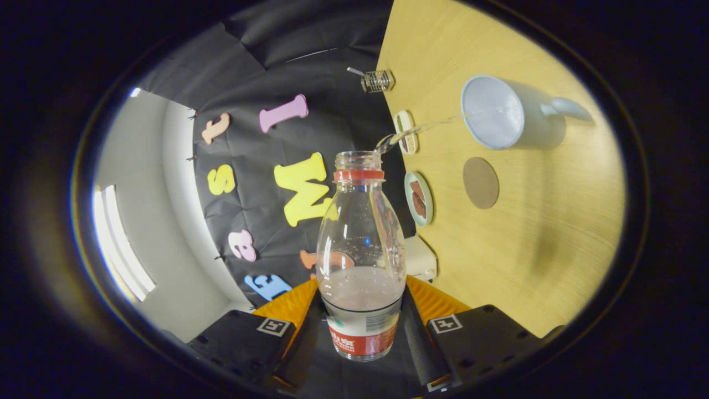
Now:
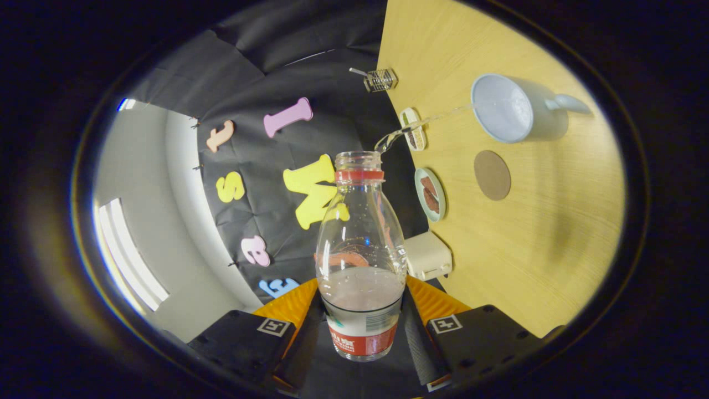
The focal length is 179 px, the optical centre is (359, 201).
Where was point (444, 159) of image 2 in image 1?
[434, 164]
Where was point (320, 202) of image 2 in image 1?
[310, 200]
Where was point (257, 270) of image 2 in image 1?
[243, 265]
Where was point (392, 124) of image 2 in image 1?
[386, 126]
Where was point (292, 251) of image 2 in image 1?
[279, 248]
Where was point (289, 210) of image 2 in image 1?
[278, 206]
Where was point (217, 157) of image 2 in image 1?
[211, 149]
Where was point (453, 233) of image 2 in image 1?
[439, 238]
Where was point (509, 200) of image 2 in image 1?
[496, 209]
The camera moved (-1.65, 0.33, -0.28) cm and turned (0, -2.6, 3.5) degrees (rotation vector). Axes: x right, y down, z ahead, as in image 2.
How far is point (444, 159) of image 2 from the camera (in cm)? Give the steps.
Same point in image 1: (434, 164)
Lens distortion: too large to triangulate
Estimated depth ≈ 41.9 cm
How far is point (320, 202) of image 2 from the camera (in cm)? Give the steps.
Same point in image 1: (310, 200)
Lens distortion: small
Without the rotation = (310, 200) rotated by (0, 2.6, -3.5) degrees = (319, 203)
Parallax in x = 319 - 320 = -1 px, too small to triangulate
Estimated depth ≈ 85.9 cm
